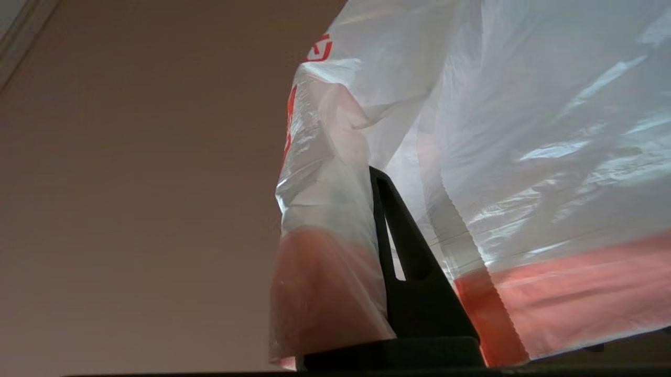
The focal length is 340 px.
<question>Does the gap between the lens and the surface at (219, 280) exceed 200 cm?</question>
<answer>no</answer>
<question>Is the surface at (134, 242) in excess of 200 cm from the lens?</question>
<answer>no</answer>
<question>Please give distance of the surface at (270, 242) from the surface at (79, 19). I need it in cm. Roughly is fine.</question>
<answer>74 cm</answer>
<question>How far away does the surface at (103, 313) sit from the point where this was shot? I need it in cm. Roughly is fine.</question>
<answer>81 cm</answer>
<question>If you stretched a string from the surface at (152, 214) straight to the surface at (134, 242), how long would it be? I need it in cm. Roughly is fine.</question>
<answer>8 cm</answer>
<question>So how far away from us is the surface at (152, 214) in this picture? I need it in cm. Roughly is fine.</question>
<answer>81 cm</answer>
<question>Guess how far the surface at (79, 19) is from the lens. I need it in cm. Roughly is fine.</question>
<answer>84 cm</answer>
